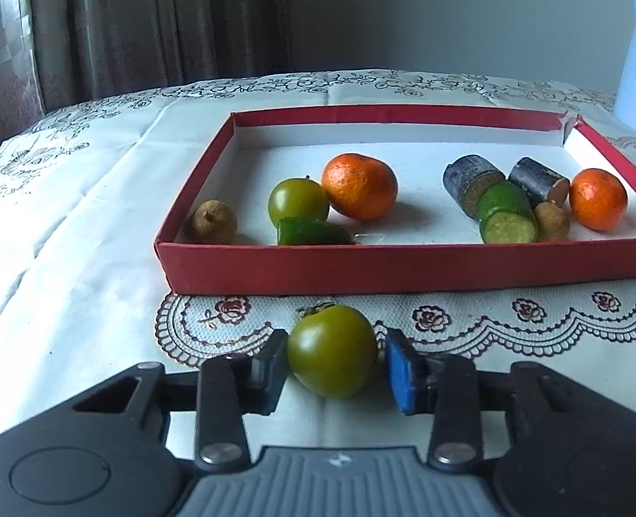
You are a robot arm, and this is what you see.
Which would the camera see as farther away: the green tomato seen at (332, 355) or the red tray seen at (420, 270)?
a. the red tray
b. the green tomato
a
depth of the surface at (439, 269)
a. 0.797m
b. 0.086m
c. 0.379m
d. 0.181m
d
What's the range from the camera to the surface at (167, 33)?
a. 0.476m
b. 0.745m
b
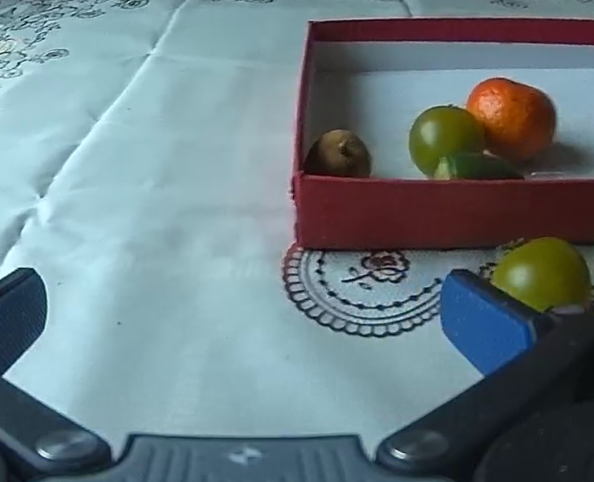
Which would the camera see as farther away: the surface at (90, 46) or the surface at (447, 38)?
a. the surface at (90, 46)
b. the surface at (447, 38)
a
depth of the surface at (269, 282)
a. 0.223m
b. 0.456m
a
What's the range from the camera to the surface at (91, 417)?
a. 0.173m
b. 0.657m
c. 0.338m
a
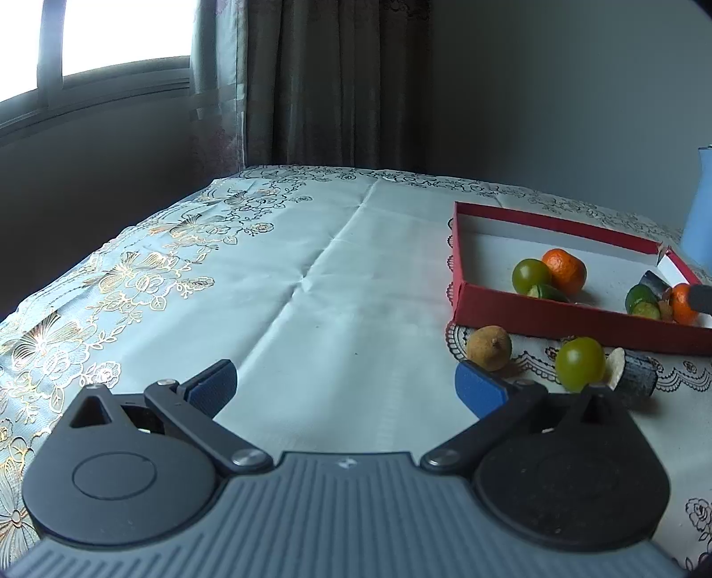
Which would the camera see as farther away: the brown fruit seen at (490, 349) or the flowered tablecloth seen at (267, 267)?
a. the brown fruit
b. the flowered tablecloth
b
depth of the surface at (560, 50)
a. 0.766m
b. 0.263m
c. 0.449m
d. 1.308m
a
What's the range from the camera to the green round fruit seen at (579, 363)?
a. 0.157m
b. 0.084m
a
